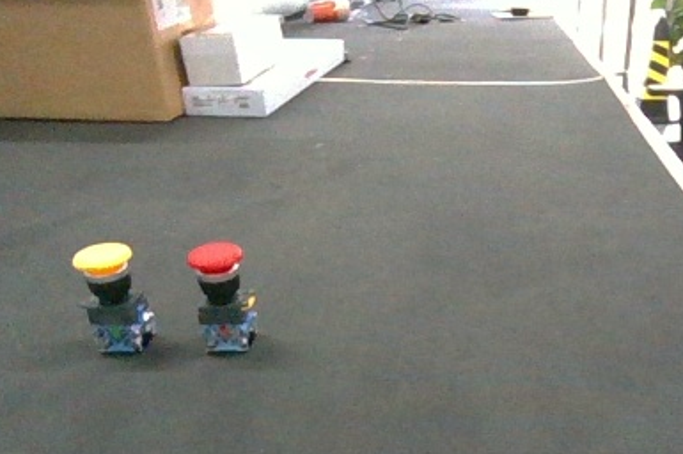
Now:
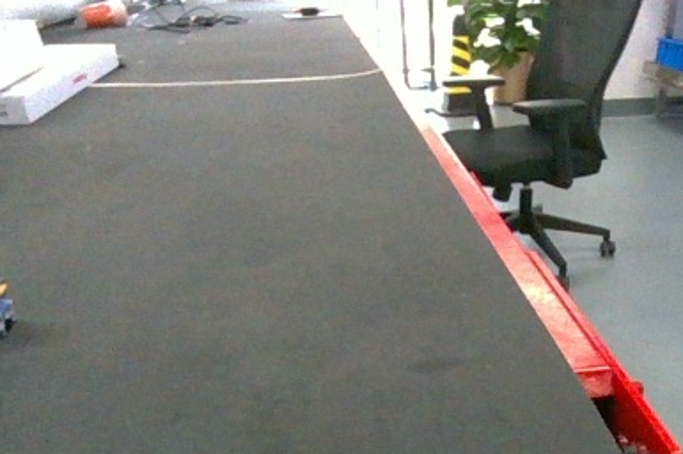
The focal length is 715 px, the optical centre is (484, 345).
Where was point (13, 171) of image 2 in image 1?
[251, 164]
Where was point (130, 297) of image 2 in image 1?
[366, 319]
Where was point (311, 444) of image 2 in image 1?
out of view
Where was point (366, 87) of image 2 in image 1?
[588, 96]
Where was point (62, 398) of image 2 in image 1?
[305, 436]
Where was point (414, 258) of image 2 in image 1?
[668, 305]
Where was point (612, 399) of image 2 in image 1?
out of view
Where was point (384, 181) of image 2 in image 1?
[621, 206]
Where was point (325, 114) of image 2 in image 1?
[549, 123]
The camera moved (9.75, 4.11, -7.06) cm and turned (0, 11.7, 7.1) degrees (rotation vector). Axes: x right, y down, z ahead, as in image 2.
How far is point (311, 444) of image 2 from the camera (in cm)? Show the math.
In image 1: out of view, so can't triangulate
Estimated depth ≈ 45.8 cm
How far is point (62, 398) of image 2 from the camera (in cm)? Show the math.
In image 1: (305, 436)
Lens distortion: small
Without the rotation = (305, 436) rotated by (0, -11.7, -7.1) degrees = (154, 475)
Shift in x = 154 - 62 = 92 px
Pixels from centre = 154 - 484 = -330 px
Depth = (focal length * move right - pixels from centre * move ahead) / shift = (715 * 9.75 - (-330) * (-7.06)) / 92 = (6971.25 - 2329.8) / 92 = 4641.45 / 92 = 50.5 cm
